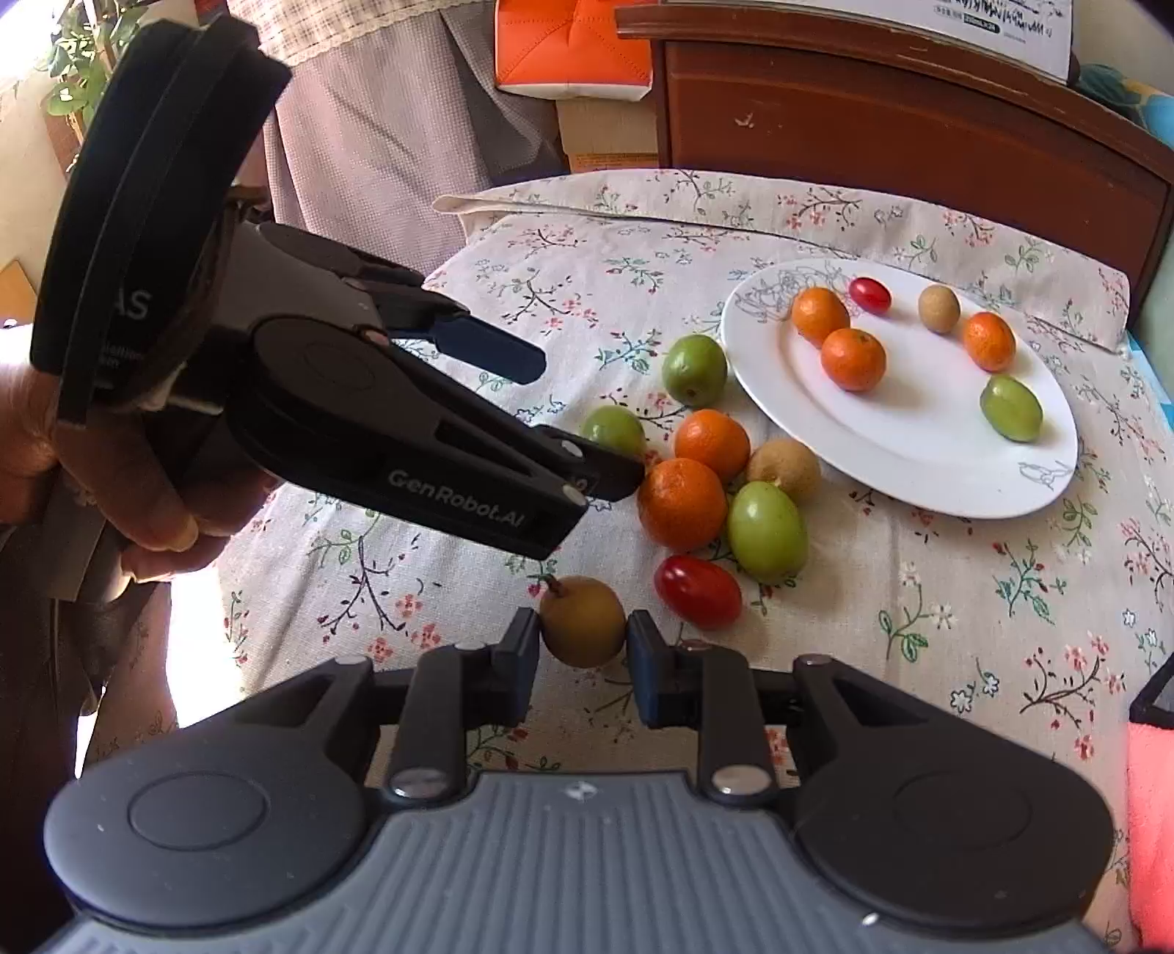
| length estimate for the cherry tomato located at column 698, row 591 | 31 mm |
